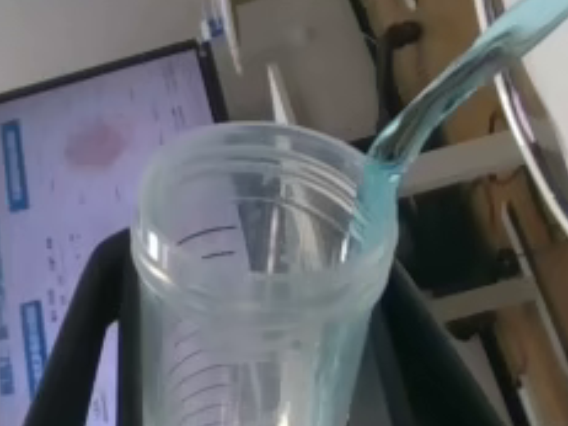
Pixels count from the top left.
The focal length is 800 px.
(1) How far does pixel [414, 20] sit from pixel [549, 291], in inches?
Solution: 48 inches or so.
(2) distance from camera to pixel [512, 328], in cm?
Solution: 297 centimeters, roughly.
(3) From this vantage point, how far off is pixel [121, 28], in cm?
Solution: Somewhere near 382 centimeters.
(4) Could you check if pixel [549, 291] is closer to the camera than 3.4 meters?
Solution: yes
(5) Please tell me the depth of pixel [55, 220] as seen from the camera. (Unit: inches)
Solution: 127 inches, roughly.
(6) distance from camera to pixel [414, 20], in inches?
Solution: Depth: 126 inches.
